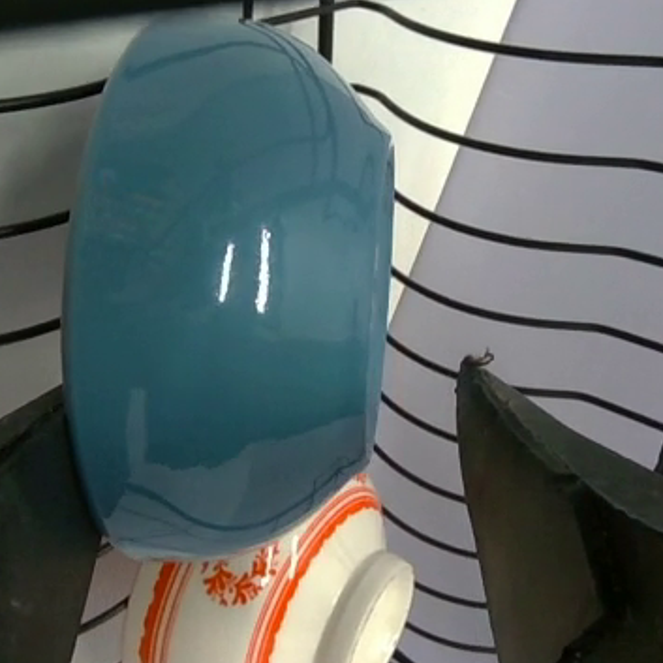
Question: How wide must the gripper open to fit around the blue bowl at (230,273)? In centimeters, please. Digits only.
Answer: 5.0

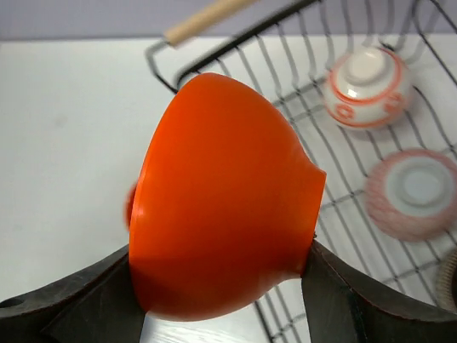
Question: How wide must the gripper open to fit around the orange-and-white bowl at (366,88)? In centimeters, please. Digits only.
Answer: 10.4

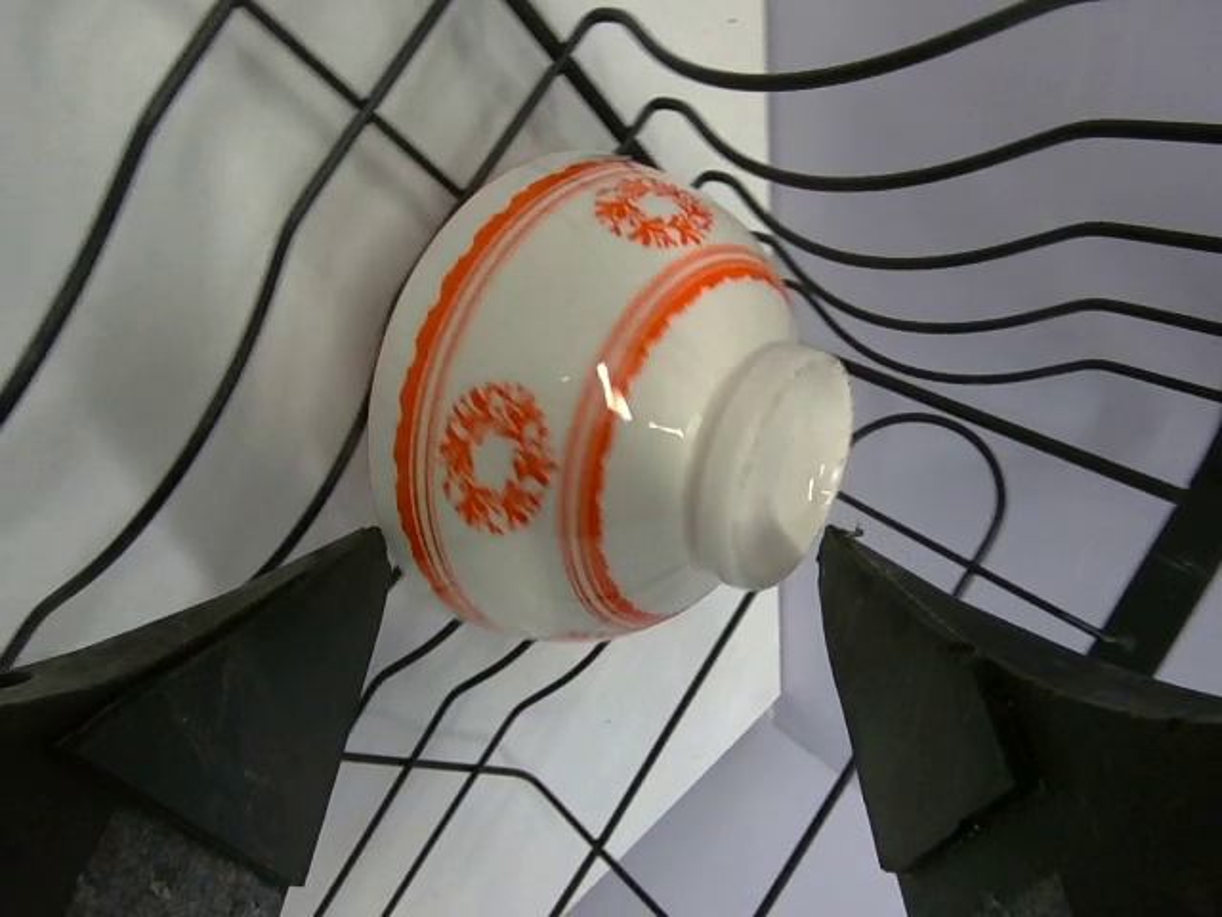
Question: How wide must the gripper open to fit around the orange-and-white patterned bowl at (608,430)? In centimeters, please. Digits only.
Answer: 8.8

